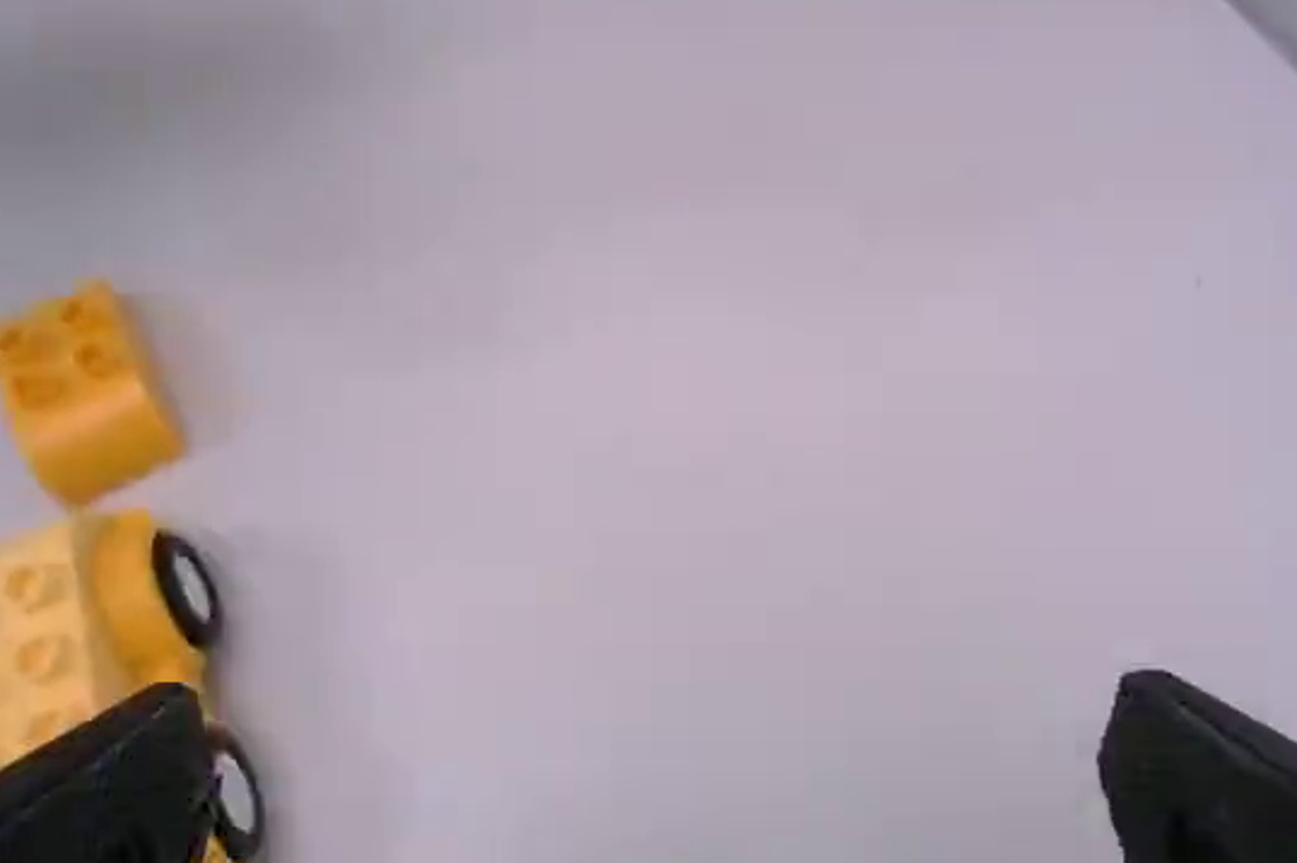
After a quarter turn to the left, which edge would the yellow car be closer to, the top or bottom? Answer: bottom
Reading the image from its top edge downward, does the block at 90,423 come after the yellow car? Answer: no
